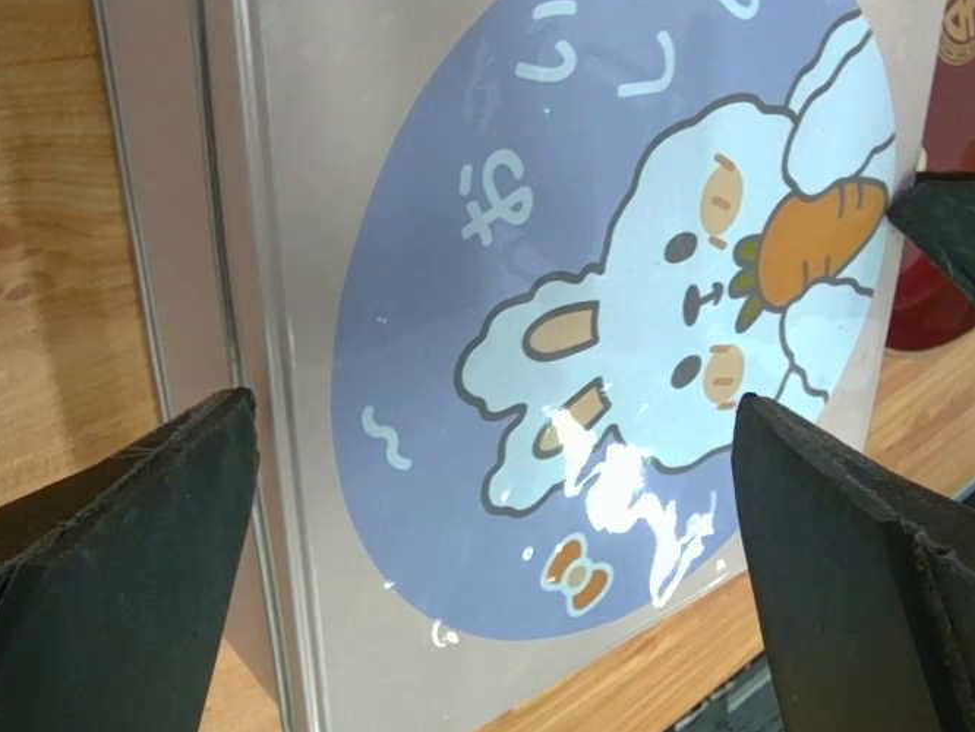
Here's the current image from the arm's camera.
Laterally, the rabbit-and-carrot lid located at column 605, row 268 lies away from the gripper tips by 22 mm to the right.
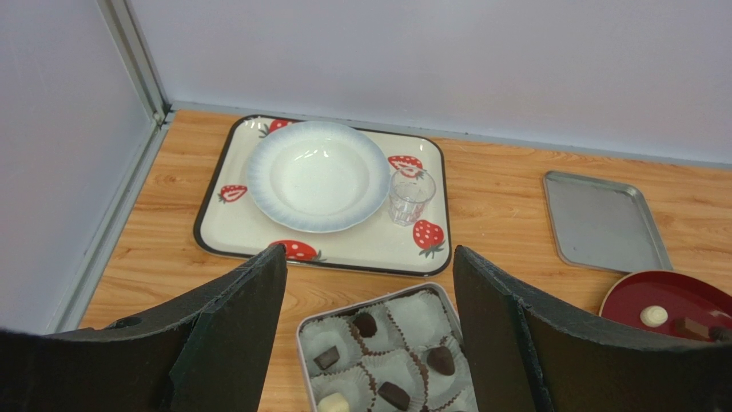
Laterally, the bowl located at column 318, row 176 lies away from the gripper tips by 83 mm to the left.
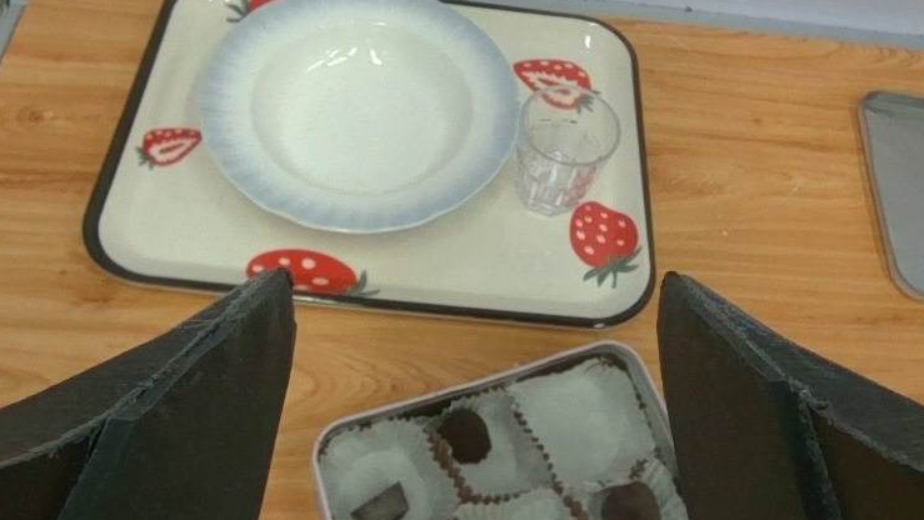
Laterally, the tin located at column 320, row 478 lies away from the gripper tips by 78 mm to the left.
